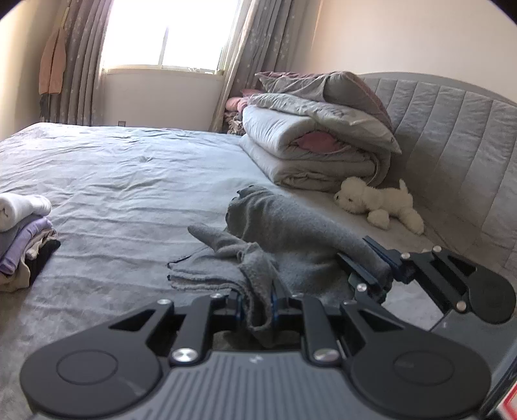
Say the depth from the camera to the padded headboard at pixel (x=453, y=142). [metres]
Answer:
Around 0.615 m.
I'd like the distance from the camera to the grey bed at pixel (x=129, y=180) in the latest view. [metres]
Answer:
Roughly 0.580 m.
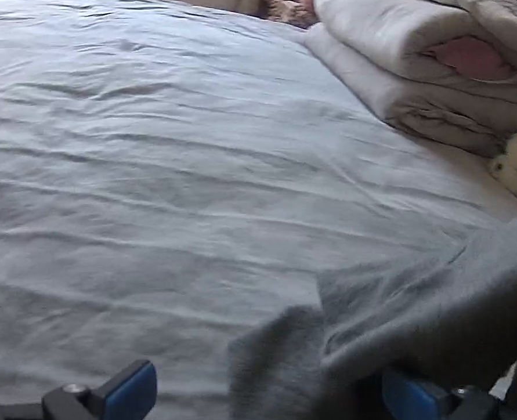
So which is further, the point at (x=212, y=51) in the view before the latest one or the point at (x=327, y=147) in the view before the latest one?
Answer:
The point at (x=212, y=51) in the view before the latest one is the more distant one.
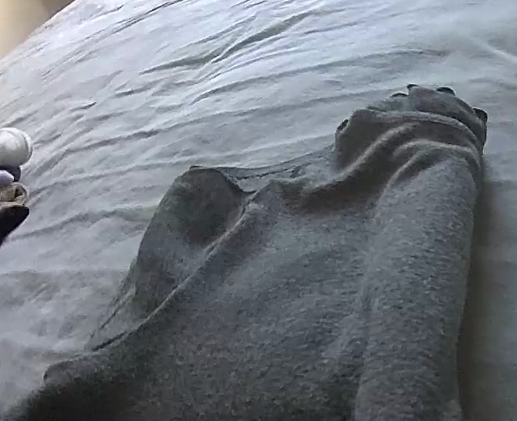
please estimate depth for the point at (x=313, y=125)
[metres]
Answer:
The depth is 0.362 m.
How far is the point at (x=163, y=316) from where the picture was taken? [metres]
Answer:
0.187 m.
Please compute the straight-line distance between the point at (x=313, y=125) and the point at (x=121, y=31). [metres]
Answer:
I get 0.733 m.
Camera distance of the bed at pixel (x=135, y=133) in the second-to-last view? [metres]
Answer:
Depth: 0.423 m.
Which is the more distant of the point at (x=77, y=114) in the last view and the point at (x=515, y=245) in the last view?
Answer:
The point at (x=77, y=114) in the last view is farther.
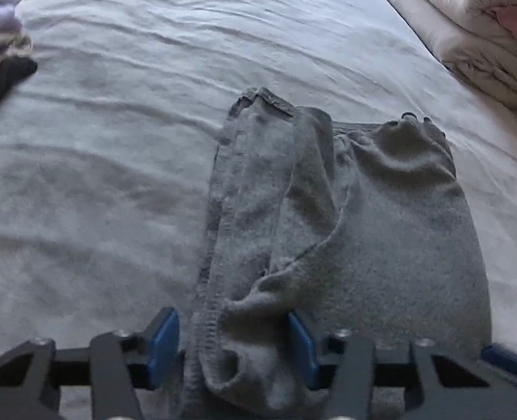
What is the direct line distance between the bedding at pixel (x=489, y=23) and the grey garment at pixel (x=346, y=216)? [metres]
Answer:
I'd say 0.606 m.
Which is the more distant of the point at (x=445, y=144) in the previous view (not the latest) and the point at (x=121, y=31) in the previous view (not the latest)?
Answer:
My answer is the point at (x=121, y=31) in the previous view (not the latest).
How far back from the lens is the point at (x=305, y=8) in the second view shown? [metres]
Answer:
Roughly 1.628 m.
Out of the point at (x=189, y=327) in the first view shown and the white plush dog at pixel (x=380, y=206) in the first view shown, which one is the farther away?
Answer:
The white plush dog at pixel (x=380, y=206) in the first view shown, I'd say.
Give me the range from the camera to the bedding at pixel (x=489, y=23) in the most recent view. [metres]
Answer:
Around 0.525 m.
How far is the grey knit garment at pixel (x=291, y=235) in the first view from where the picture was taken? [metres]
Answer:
Roughly 0.188 m.
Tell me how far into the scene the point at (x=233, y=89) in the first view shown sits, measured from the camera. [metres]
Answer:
Its depth is about 2.016 m.
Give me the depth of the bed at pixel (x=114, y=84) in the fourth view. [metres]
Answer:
Around 0.237 m.
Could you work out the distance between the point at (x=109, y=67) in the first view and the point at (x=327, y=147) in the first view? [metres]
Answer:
That's roughly 2.281 m.
